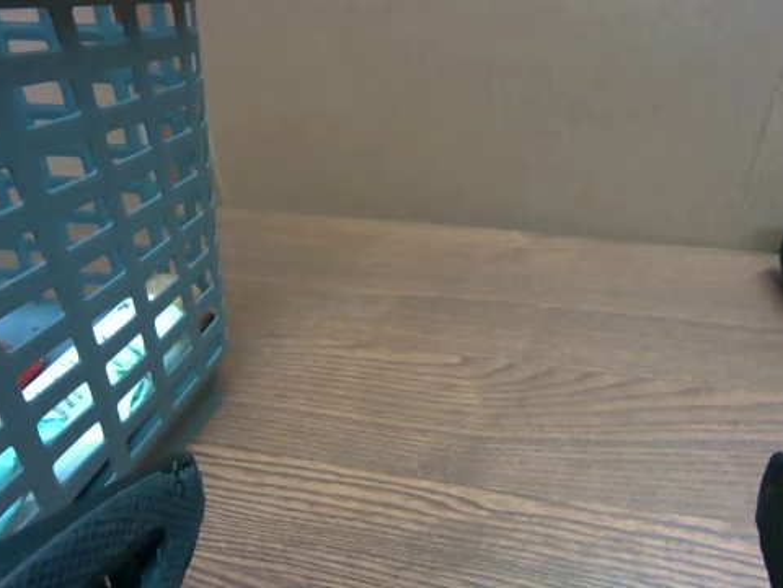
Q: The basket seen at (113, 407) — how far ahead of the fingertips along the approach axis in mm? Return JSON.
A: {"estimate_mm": 118}
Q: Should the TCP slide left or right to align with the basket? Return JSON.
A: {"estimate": "left"}
